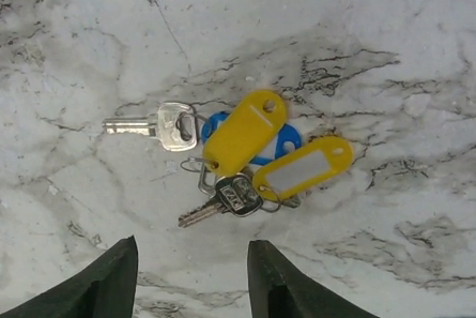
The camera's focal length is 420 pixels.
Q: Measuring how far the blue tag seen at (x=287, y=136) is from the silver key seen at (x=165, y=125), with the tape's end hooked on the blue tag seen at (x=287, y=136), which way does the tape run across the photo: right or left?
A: left
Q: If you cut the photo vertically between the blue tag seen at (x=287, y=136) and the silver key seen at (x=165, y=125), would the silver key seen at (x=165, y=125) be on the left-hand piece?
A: yes
